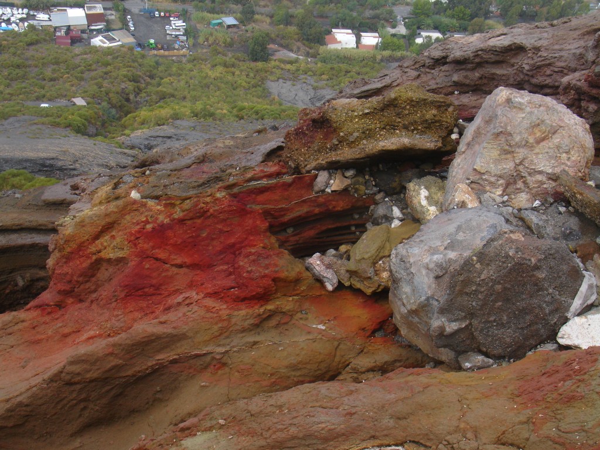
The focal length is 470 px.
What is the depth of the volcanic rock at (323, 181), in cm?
650.0
